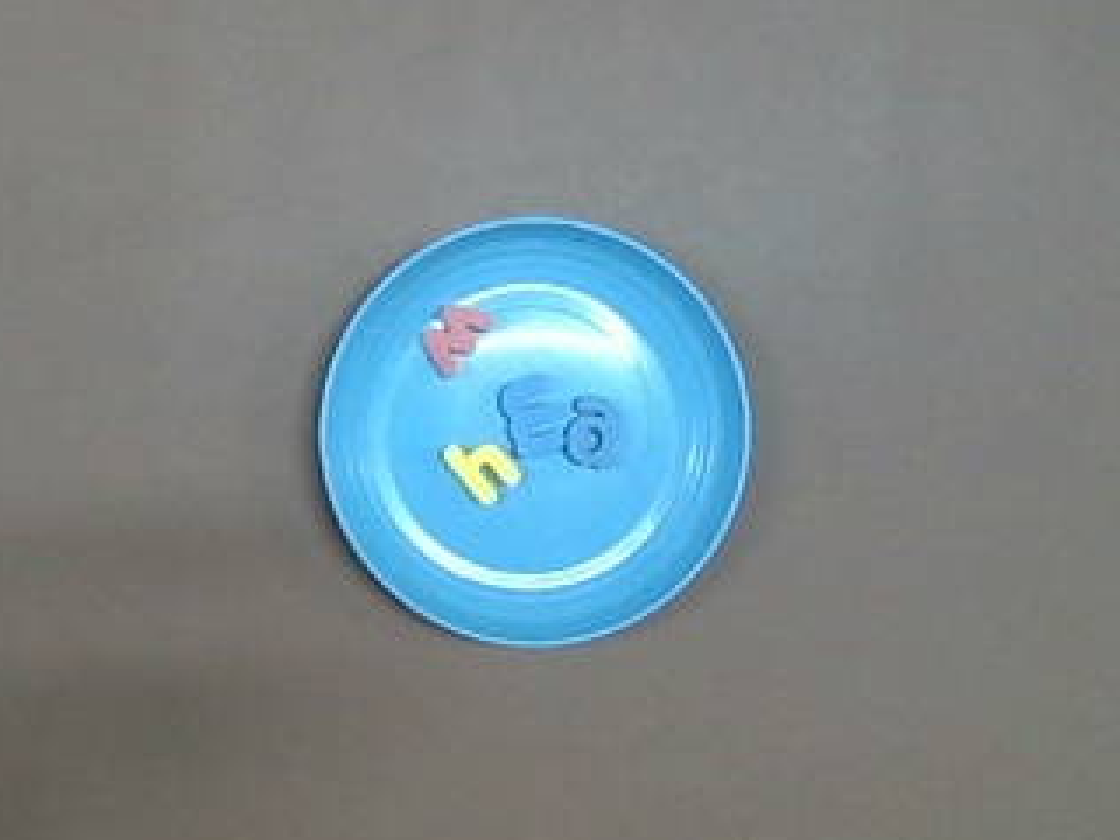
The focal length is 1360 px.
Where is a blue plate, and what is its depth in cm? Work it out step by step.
Position in the image: (533, 404)
Edge pixels: (322, 462), (748, 401)
Size in pixels = sqrt((748 - 322)^2 + (462 - 401)^2) = 430 px
Real size ≈ 19.8 cm
Distance from the camera = focal length * real size / size in pixels = 1360 * 19.8 / 430 = 62.6 cm
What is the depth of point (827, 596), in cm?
64.9
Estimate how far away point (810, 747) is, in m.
0.651
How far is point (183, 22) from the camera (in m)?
0.637
